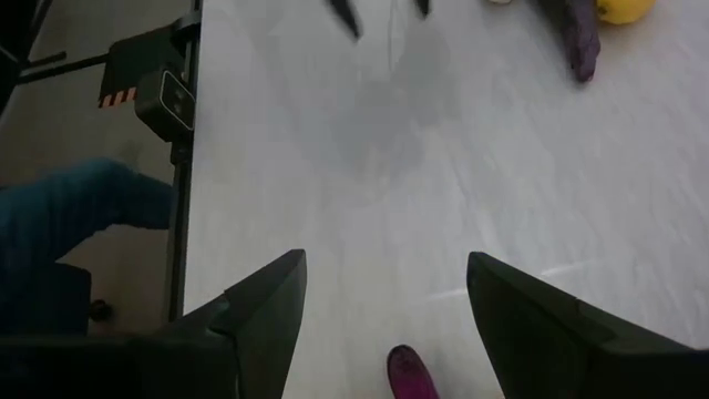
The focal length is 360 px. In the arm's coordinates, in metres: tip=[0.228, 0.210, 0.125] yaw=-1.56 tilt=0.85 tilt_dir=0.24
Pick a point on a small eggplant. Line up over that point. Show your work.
Small eggplant: at (409, 371)
Going straight down, the gripper lands at: (425, 322)
Gap right in the image ≈ -0.009 m
Gap up in the image ≈ -0.028 m
Image right, in the arm's axes = (cos(yaw), sin(yaw)) = (cos(-1.56), sin(-1.56)) = (0.011, -1.000)
Image up, in the arm's axes = (-sin(yaw), cos(yaw)) = (1.000, 0.011)
Move = gap right × image right + gap up × image up = -0.009 × (0.011, -1.000) + (-0.028) × (1.000, 0.011) = (-0.028, 0.009) m
Goal = tip + move = (0.228, 0.210) + (-0.028, 0.009) = (0.200, 0.219) m
Distance to move = √((-0.028)² + 0.009²) = 0.029 m
Lined up to begin with (within 0.02 m)? 0.029 ≥ 0.02, so no
